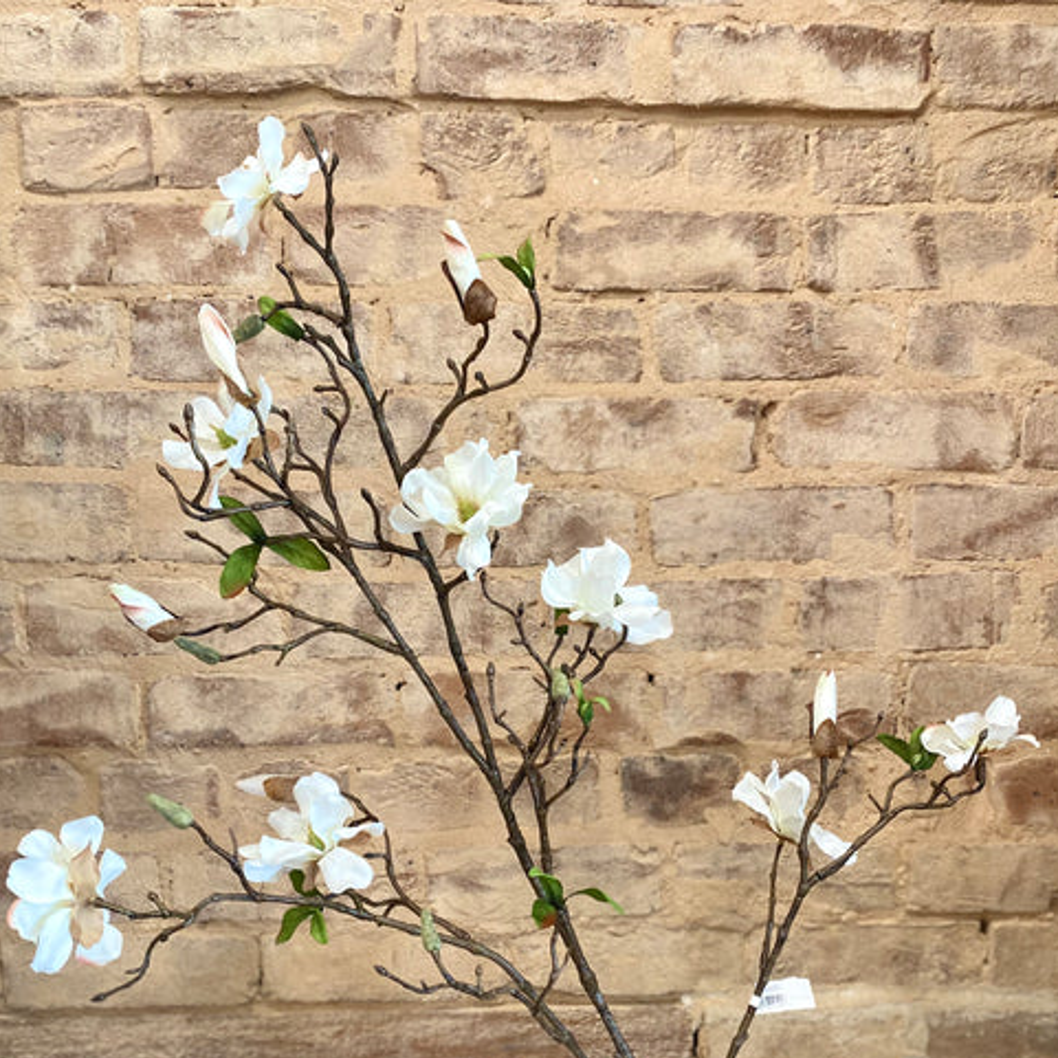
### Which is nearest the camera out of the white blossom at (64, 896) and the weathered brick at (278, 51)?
The white blossom, it seems.

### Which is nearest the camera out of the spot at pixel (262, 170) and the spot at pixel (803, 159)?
The spot at pixel (262, 170), it seems.

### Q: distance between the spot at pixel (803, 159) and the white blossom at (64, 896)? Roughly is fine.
I'd say 0.9 m.

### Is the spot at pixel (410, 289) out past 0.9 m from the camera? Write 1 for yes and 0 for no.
1

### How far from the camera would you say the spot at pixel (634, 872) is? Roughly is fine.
Estimated at 1.7 m.

